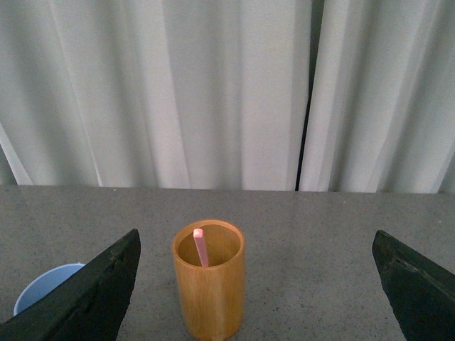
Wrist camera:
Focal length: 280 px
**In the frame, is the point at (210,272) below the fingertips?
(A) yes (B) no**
(A)

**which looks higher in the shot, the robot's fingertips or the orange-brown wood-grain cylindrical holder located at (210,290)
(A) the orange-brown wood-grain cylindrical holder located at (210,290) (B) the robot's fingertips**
(B)

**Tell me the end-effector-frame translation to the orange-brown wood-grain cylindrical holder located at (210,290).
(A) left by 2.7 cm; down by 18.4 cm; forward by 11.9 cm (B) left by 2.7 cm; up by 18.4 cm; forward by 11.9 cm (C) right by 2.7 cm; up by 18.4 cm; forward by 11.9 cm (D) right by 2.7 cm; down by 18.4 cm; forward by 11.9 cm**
(A)

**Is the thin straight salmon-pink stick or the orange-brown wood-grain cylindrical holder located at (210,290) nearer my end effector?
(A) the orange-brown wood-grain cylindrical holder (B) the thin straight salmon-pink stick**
(B)

